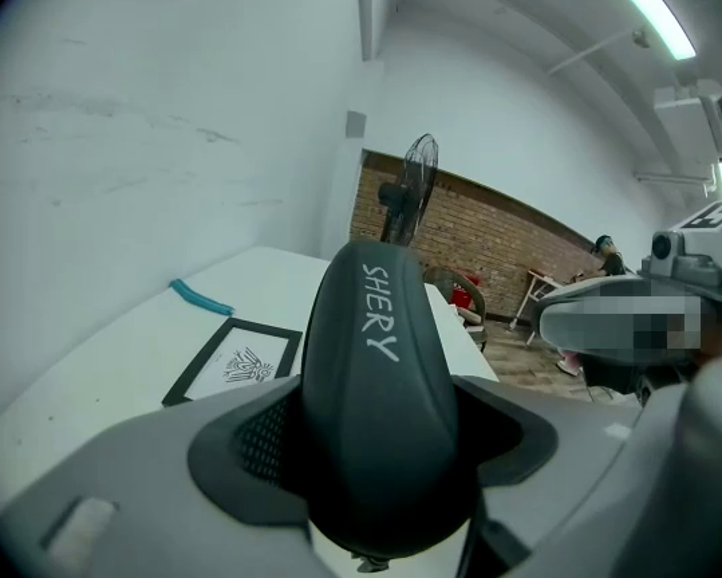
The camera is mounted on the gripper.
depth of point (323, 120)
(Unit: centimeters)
It's roughly 81.4 centimeters from the lens.
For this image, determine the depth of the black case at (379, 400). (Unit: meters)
That's 0.071 meters.
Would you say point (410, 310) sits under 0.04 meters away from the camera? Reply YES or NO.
NO
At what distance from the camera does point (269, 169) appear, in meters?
0.543 meters.
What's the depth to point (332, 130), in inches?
I'd say 39.8 inches.
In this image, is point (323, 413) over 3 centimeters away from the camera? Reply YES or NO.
YES
